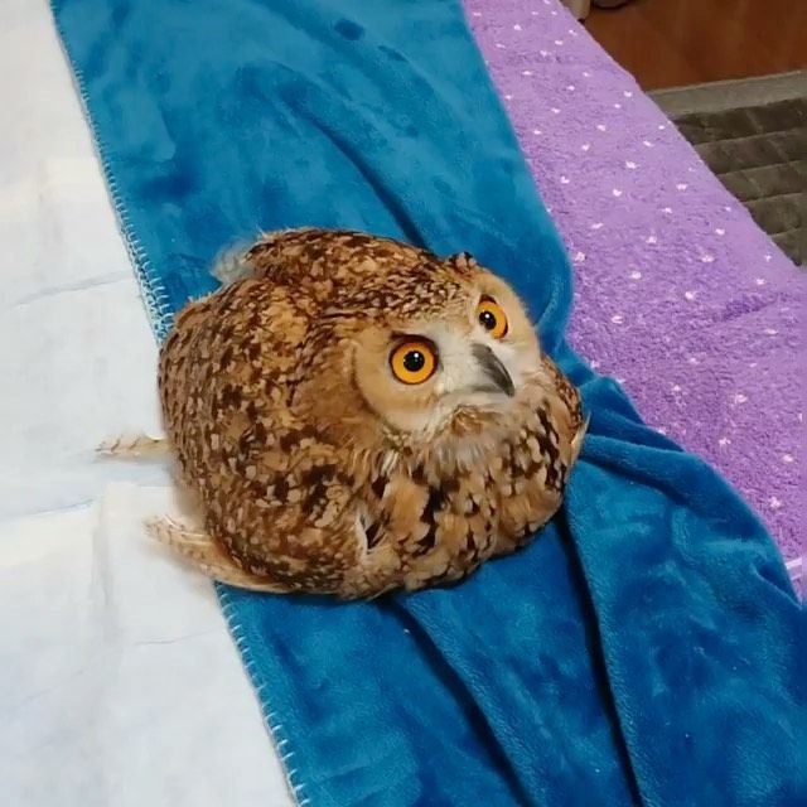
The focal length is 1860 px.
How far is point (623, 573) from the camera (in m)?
1.166
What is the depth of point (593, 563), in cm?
117.0
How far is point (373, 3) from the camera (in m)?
1.623
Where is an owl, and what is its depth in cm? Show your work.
Location: (362, 418)
Edge pixels: (165, 414), (581, 425)
Span in pixels = √((581 - 165)² + (425 - 414)²) = 416 px
Physical span ≈ 25.0 cm
Distance from the camera = focal length · physical span / span in pixels = 1860 · 25.0 / 416 = 111.8 cm
